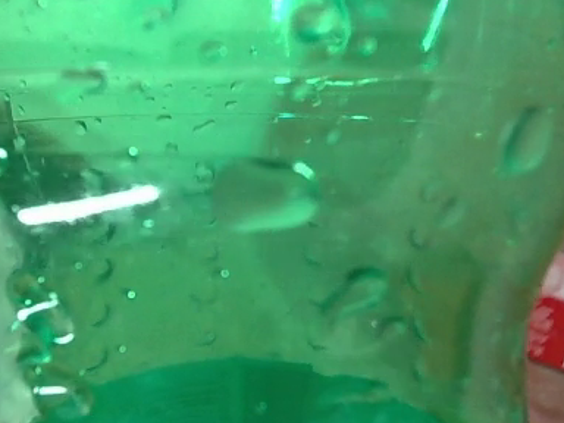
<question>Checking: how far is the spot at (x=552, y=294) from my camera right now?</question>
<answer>About 0.335 m.</answer>
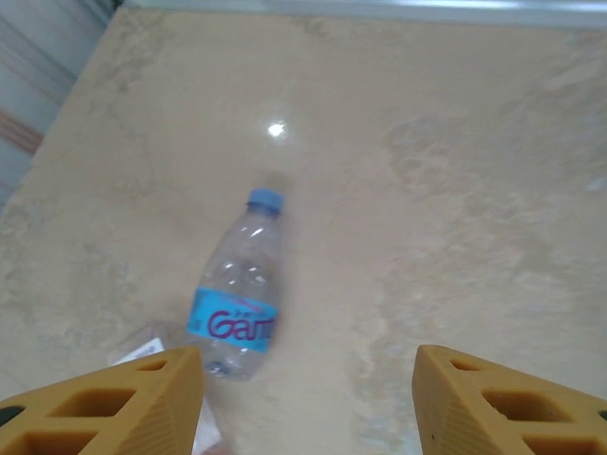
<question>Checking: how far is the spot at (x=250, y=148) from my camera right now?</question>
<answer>About 0.429 m.</answer>
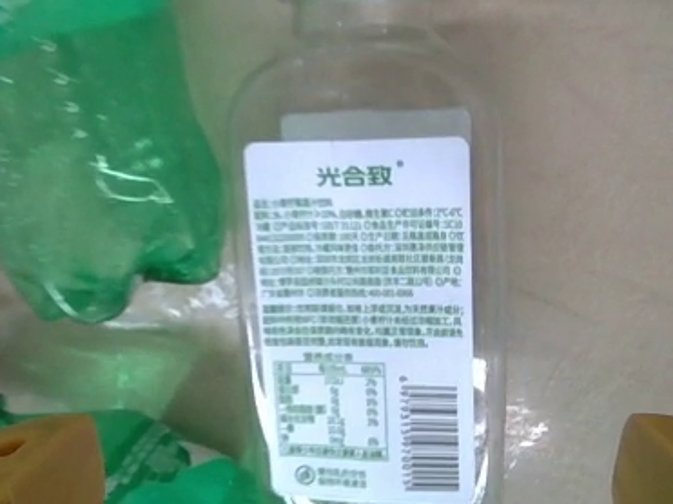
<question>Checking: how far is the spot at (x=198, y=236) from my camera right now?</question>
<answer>About 0.175 m.</answer>
